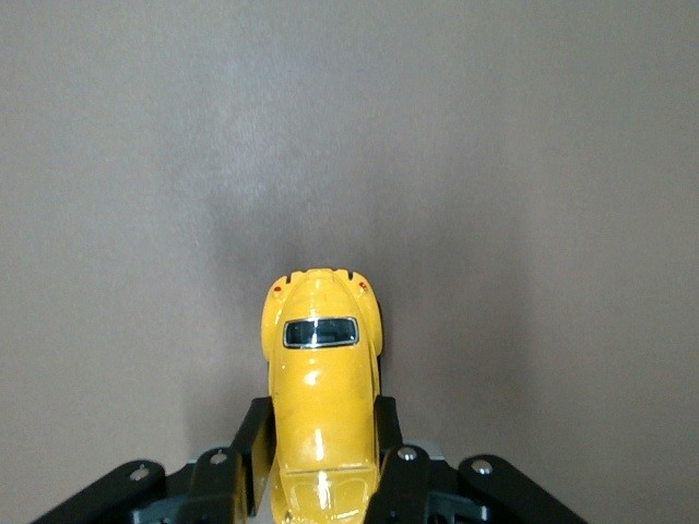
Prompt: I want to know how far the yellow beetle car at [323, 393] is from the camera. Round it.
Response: 15 cm

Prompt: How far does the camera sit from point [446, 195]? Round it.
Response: 18 cm

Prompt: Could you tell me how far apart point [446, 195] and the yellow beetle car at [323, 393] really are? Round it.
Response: 10 cm

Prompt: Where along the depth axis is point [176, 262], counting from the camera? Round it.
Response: 18 cm

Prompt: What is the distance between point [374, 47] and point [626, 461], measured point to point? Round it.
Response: 22 cm

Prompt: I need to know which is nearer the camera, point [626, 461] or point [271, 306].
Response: Point [271, 306]

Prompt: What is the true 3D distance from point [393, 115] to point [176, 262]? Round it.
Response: 11 cm

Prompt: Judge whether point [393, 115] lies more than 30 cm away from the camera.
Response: No

